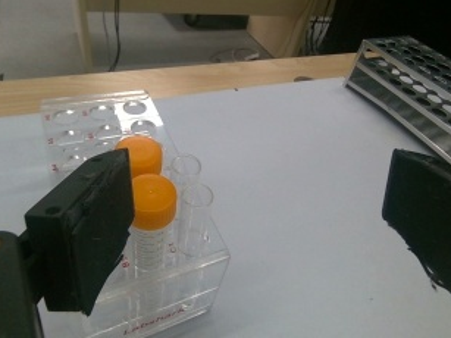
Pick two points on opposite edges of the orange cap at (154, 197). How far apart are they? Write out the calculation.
Real span ≈ 2.1 cm
Endpoints: (154, 175), (154, 229)
Span in the image = 229 − 175 = 54 px
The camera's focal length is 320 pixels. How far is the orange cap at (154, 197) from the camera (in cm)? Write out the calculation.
Depth = focal length × real span ÷ span in the image = 320 × 2.1 ÷ 54 = 12.4 cm
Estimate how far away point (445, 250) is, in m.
0.077
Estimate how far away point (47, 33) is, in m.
1.818
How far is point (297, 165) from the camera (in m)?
0.333
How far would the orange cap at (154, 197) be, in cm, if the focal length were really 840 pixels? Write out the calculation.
Depth = focal length × real span ÷ span in the image = 840 × 2.1 ÷ 54 = 32.7 cm
